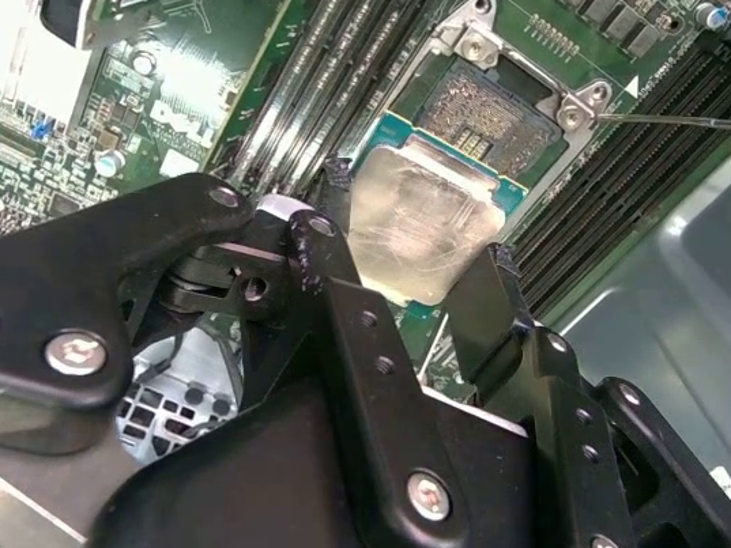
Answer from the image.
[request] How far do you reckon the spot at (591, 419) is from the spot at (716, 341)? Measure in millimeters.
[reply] 123 mm
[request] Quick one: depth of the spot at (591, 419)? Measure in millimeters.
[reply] 94 mm
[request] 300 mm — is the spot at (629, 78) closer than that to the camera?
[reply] yes
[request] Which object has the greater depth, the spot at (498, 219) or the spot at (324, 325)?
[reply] the spot at (498, 219)
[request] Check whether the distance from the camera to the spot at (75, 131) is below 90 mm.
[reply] no
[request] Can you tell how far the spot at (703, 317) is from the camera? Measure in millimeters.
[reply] 194 mm
